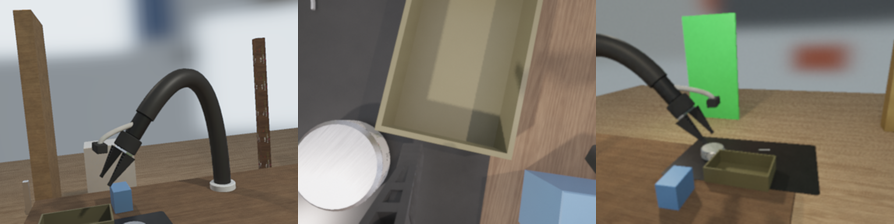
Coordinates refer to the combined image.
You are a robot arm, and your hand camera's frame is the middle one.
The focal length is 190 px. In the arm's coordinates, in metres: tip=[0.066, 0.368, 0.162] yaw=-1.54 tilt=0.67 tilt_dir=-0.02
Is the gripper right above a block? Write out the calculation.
Block: at (557, 199)
Where the gripper would land if lowered vertically: (467, 134)
Offset right in the image ~ 0.065 m
Offset up in the image ~ -0.048 m
Image right, in the arm's axes = (cos(yaw), sin(yaw)) = (cos(-1.54), sin(-1.54)) = (0.031, -1.000)
Image up, in the arm's axes = (-sin(yaw), cos(yaw)) = (1.000, 0.031)
Move = offset right * image right + offset up * image up = 0.065 * (0.031, -1.000) + (-0.048) * (1.000, 0.031) = (-0.046, -0.066) m
New position = tip + move = (0.066, 0.368) + (-0.046, -0.066) = (0.020, 0.302) m
Distance to move = sqrt((-0.046)**2 + (-0.066)**2) = 0.080 m
Lined up (within 0.02 m)? 0.080 >= 0.02, so no
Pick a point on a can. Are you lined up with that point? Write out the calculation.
Can: at (341, 164)
Where the gripper would land if lowered vertically: (467, 134)
Offset right in the image ~ -0.122 m
Offset up in the image ~ -0.026 m
Image right, in the arm's axes = (cos(yaw), sin(yaw)) = (cos(-1.54), sin(-1.54)) = (0.031, -1.000)
Image up, in the arm's axes = (-sin(yaw), cos(yaw)) = (1.000, 0.031)
Move = offset right * image right + offset up * image up = -0.122 * (0.031, -1.000) + (-0.026) * (1.000, 0.031) = (-0.030, 0.121) m
New position = tip + move = (0.066, 0.368) + (-0.030, 0.121) = (0.036, 0.489) m
Distance to move = sqrt((-0.030)**2 + 0.121**2) = 0.125 m
Lined up (within 0.02 m)? 0.125 >= 0.02, so no
